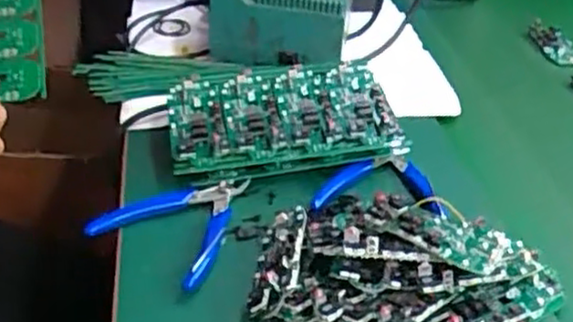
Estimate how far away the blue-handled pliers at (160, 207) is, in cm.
54.7
